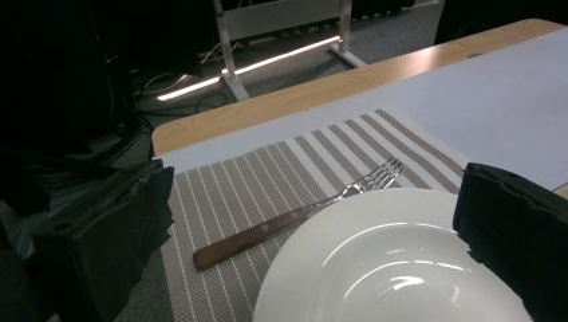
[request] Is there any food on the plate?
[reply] No, the plate is empty.
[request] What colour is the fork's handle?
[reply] Brown
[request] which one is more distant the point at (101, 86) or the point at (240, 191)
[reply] The point at (101, 86).
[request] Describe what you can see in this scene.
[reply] A white plate and a fork with a wooden handle rest on a striped placemat on a table. Dark gripper fingers show at the left and right edges. Behind the table are a bright strip of light, some cables and a pale frame on a dark floor.
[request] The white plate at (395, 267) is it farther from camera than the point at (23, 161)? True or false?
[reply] False.
